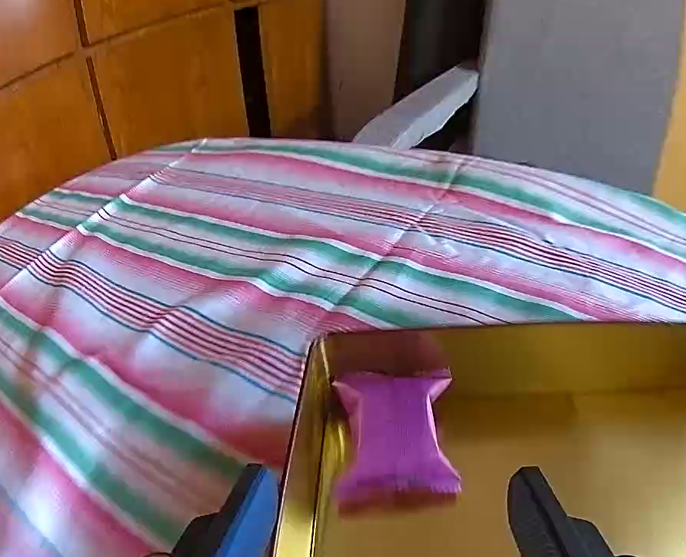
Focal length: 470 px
Input: Q: distance between pixel (x=464, y=91) and pixel (x=566, y=80)?
Options: 20.1 centimetres | 13.5 centimetres
Output: 20.1 centimetres
Input: From this vantage point, how far off is pixel (x=564, y=216)?
Options: 52.9 centimetres | 25.9 centimetres | 37.0 centimetres
Output: 37.0 centimetres
Input: What's the front-to-back distance from pixel (x=414, y=404) to pixel (x=464, y=91), relative to the camera?
Options: 59.9 centimetres | 143.6 centimetres | 38.7 centimetres | 92.8 centimetres
Output: 59.9 centimetres
Input: is pixel (x=357, y=74) behind pixel (x=583, y=85) depth-wise
Options: No | Yes
Output: Yes
Input: Please tell me the depth of pixel (x=82, y=84) as seen from the camera.
Options: 127.4 centimetres | 64.4 centimetres | 251.7 centimetres
Output: 64.4 centimetres
Input: What depth does the camera see pixel (x=566, y=80) at?
Options: 76.8 centimetres | 52.5 centimetres
Output: 76.8 centimetres
